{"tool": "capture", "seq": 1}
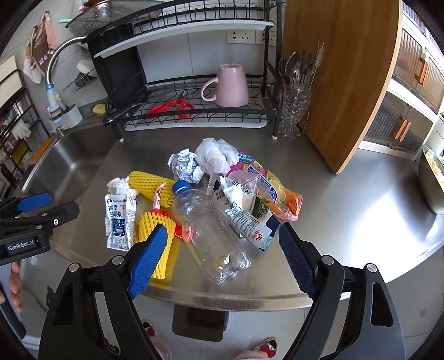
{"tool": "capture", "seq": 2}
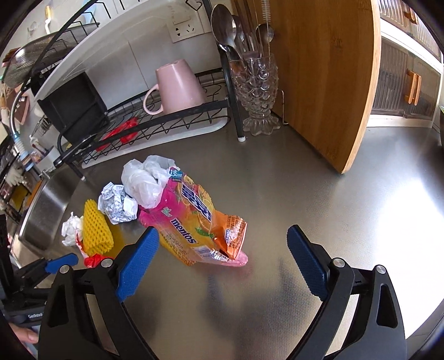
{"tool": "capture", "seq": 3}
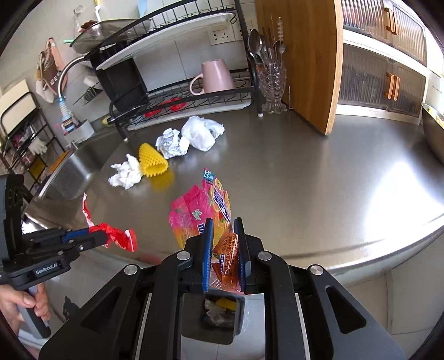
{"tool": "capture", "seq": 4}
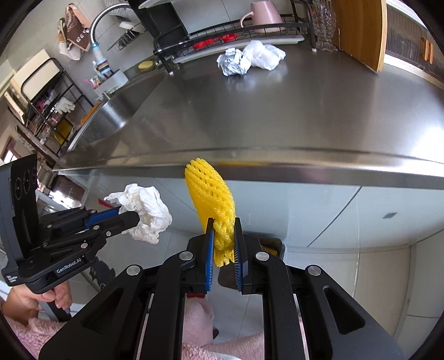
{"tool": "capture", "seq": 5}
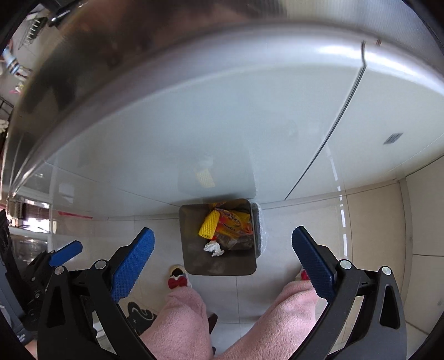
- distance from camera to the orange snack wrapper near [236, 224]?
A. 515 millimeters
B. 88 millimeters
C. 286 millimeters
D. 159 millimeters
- A. 515 millimeters
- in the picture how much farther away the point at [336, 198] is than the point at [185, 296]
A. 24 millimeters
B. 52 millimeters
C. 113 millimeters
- C. 113 millimeters
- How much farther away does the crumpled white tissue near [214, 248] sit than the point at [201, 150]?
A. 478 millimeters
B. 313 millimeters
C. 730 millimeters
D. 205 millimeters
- B. 313 millimeters
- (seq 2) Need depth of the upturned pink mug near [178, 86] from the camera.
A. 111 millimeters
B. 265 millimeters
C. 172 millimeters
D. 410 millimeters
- B. 265 millimeters
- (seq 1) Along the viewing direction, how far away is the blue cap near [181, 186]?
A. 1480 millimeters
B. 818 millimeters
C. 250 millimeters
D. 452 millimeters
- C. 250 millimeters
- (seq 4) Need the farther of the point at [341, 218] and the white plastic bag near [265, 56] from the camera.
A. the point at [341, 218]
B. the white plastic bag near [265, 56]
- A. the point at [341, 218]
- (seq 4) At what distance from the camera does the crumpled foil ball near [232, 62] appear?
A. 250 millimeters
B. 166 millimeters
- A. 250 millimeters
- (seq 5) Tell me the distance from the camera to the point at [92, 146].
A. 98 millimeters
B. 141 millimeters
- B. 141 millimeters
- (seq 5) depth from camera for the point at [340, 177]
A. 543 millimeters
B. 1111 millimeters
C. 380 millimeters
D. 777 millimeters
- C. 380 millimeters
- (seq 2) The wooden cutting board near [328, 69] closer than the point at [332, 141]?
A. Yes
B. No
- A. Yes
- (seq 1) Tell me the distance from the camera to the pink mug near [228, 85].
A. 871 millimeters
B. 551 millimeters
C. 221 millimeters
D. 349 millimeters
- D. 349 millimeters
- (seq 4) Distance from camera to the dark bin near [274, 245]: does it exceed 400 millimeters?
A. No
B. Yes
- B. Yes
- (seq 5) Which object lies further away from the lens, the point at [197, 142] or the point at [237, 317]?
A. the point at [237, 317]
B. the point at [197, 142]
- A. the point at [237, 317]
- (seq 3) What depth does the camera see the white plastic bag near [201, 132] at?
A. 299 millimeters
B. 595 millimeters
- A. 299 millimeters
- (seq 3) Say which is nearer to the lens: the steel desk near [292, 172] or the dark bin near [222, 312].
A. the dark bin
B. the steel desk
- B. the steel desk
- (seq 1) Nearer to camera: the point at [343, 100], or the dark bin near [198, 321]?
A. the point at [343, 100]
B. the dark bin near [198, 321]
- A. the point at [343, 100]
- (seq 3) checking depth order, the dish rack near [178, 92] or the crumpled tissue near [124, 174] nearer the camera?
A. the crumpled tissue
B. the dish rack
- A. the crumpled tissue
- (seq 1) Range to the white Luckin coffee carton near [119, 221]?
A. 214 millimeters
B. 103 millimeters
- A. 214 millimeters
